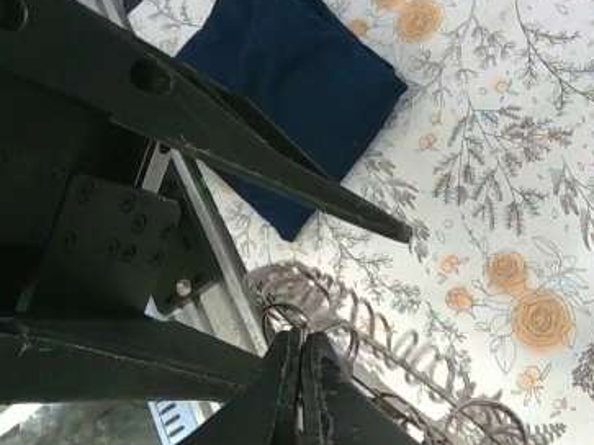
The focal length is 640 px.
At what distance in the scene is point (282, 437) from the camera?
0.08 metres

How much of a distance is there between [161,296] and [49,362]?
43.1 cm

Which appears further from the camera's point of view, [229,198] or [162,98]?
[229,198]

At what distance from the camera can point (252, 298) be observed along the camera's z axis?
0.54 meters

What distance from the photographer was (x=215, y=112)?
0.16 meters

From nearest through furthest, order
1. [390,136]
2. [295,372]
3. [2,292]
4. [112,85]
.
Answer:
[295,372], [112,85], [2,292], [390,136]

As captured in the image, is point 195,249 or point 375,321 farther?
point 195,249

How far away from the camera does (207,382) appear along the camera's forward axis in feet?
0.55

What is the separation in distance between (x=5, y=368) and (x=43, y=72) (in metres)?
0.07

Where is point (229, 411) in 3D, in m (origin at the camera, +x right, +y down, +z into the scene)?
(-0.010, 0.028, 0.093)

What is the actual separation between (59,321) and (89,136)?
0.05 meters

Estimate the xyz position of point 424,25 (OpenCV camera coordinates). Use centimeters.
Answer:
(10.4, -16.0, 52.8)

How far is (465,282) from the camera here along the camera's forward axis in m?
0.46

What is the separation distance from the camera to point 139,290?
0.666 ft

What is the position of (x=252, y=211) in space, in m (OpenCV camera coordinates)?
(-0.038, -0.009, 0.561)

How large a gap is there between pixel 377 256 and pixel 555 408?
168mm

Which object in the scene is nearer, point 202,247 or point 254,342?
point 254,342

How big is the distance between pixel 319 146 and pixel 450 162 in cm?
10.4

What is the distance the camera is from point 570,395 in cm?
40.5

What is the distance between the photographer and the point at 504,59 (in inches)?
19.17

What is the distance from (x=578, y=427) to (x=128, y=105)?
36.7 cm

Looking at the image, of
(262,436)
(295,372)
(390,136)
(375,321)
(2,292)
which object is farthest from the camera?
(390,136)

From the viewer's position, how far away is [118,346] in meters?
0.16
